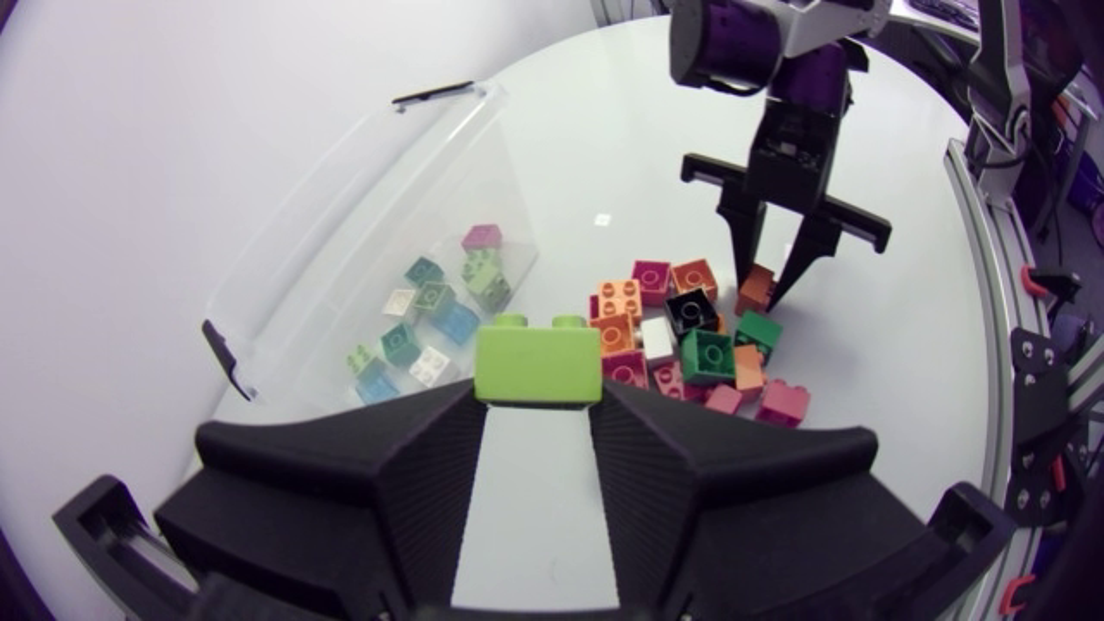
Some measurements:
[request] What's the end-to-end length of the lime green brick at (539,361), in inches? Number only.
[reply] 1.2
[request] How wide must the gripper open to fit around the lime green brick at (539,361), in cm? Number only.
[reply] 1.9
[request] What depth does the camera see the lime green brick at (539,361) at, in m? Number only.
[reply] 0.091
